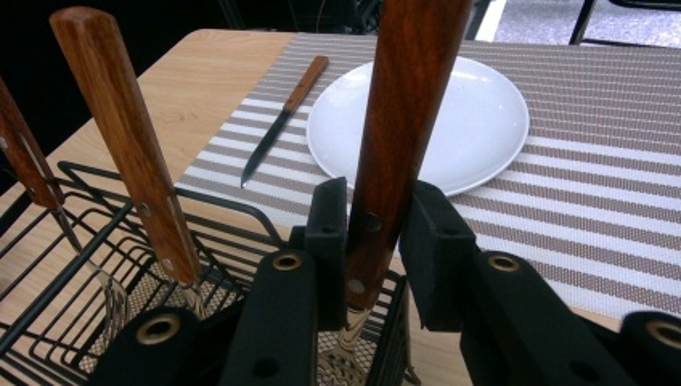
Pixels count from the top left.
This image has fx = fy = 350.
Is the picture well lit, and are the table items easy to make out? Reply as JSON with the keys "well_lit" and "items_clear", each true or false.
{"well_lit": true, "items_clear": true}
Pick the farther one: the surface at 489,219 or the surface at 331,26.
surface at 331,26
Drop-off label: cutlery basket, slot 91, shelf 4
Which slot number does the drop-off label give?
The label gives slot 91.
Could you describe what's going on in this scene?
A black gripper is holding a wooden-handled utensil over a black wire basket that has more wooden-handled utensils in it. Behind it, a white plate and a knife rest on a striped placemat on a light wooden table.
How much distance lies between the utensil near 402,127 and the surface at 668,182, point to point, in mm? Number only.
297
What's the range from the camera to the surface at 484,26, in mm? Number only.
1432
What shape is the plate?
The plate is round.
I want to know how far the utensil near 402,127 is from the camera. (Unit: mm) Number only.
75
